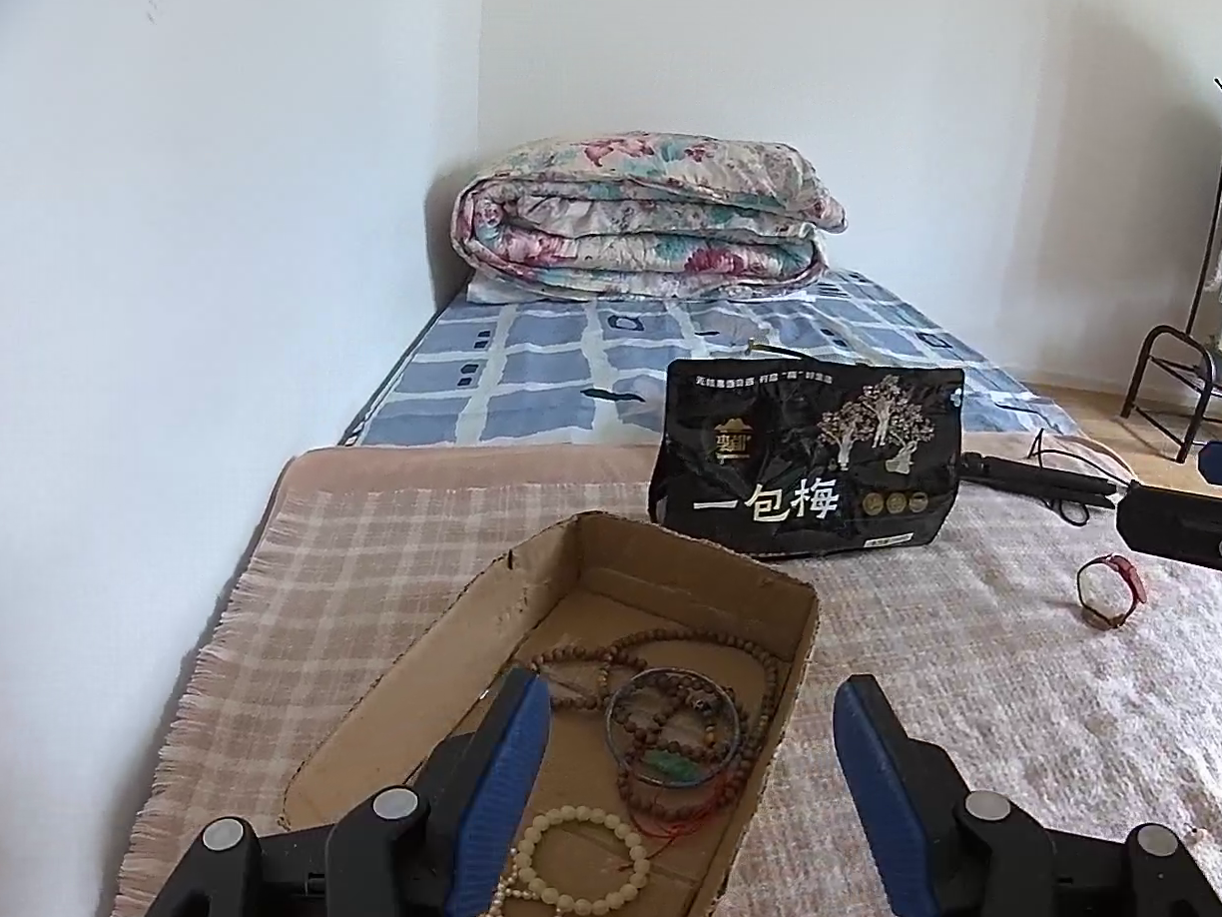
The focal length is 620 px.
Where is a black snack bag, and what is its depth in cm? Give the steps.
Location: (810, 458)
Edge pixels: (796, 558), (817, 359)
Span in pixels = √((817 - 796)² + (558 - 359)²) = 200 px
Real span ≈ 14.7 cm
Depth = focal length × real span / span in pixels = 620 × 14.7 / 200 = 45.6 cm
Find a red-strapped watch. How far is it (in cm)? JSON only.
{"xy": [1111, 589], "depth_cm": 45.3}
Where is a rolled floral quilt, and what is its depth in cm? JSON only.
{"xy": [645, 218], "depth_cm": 104.4}
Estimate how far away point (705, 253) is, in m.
1.101
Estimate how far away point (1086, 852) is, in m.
0.065
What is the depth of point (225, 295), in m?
0.362
